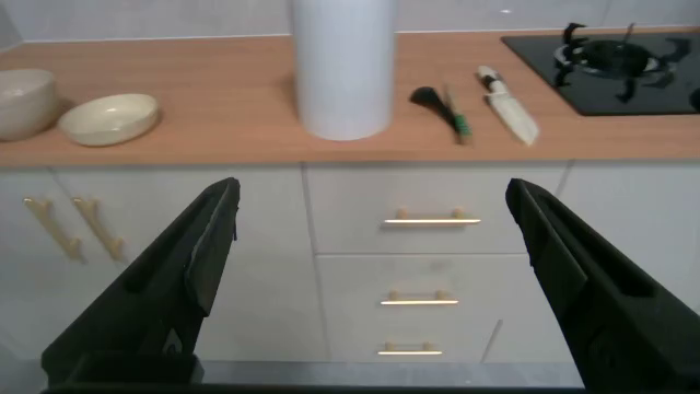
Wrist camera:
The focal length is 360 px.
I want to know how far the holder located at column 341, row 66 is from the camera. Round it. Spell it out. forty-three centimetres
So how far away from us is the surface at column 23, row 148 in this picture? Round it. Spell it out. fifty-two centimetres
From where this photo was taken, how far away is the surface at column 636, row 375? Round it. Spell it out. seven centimetres
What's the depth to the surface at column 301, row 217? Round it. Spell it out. fifty-eight centimetres
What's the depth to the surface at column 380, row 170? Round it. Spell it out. fifty-one centimetres
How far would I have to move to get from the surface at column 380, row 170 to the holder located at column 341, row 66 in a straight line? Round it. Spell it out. fifteen centimetres
